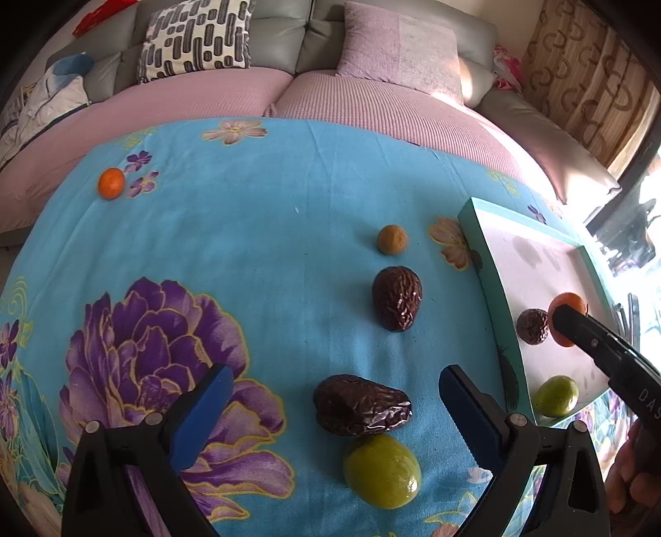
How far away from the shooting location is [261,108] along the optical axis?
0.393 metres

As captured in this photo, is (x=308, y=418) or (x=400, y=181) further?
(x=400, y=181)

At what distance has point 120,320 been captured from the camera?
0.133 metres

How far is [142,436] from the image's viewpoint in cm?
5.2

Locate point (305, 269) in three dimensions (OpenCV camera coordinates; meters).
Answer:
(-0.022, -0.016, 0.185)

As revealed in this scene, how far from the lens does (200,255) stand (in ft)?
0.570

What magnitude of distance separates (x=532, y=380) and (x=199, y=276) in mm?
294

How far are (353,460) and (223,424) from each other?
0.076 meters

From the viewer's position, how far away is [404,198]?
0.254m

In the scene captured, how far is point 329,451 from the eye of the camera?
12.6cm

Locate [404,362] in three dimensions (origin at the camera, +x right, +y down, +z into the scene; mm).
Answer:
(47, 48, 162)

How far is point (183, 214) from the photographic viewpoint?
0.190 meters

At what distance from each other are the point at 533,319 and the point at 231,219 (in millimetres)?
275

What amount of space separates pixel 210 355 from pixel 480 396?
0.480 feet

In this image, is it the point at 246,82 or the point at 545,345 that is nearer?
the point at 545,345

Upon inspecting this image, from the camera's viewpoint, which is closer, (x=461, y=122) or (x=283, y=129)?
(x=283, y=129)

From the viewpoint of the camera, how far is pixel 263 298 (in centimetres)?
16.7

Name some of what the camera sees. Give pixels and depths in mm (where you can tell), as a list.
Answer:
- dark date (361, 407): 113 mm
- blue flowered cloth (248, 248): 186 mm
- green fruit (382, 471): 101 mm
- wrinkled dark fruit (397, 298): 160 mm
- small tangerine (111, 184)
- tan ball (392, 239): 196 mm
